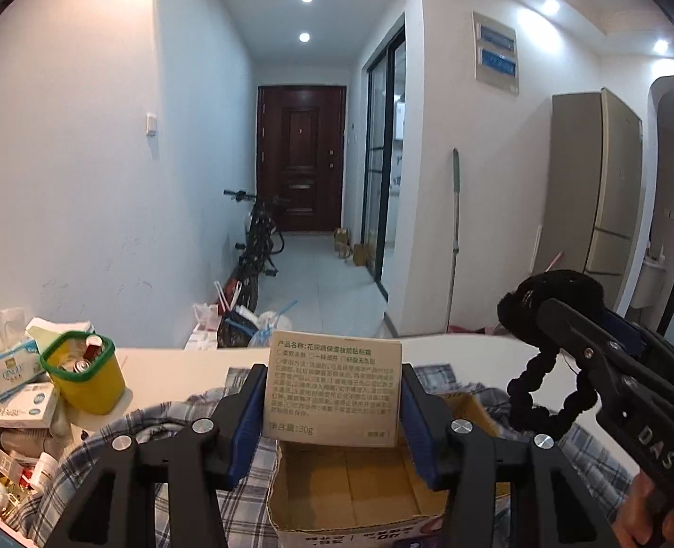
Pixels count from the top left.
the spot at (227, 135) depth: 219.6 cm.
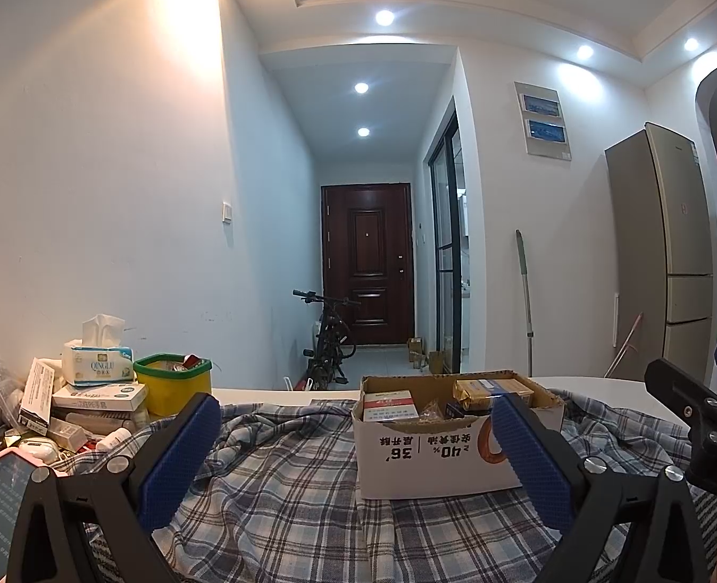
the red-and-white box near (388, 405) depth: 33.5 cm.
